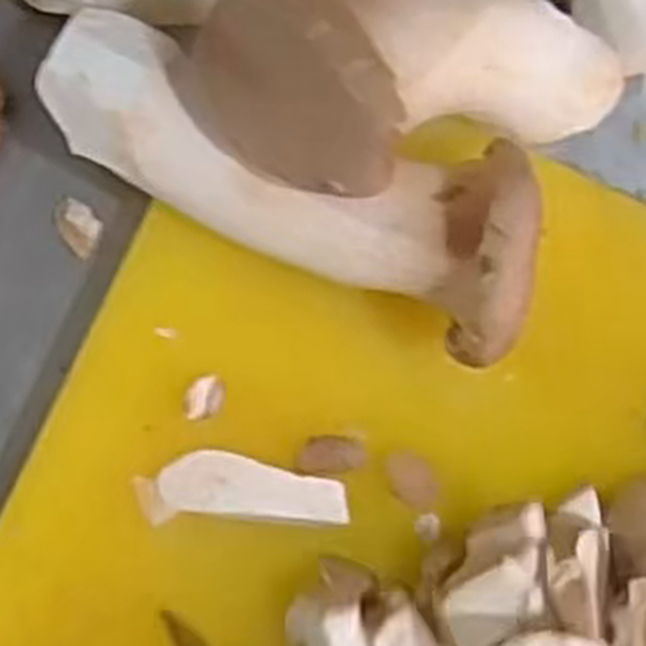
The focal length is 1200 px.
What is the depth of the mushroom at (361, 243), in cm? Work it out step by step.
Edges: (57, 34), (532, 281)
Physical size ~ 14.0 cm
Size in pixels = sqrt((532 - 57)**2 + (281 - 34)**2) = 535 px
Distance = focal length * physical size / size in pixels = 1200 * 14.0 / 535 = 31.4 cm
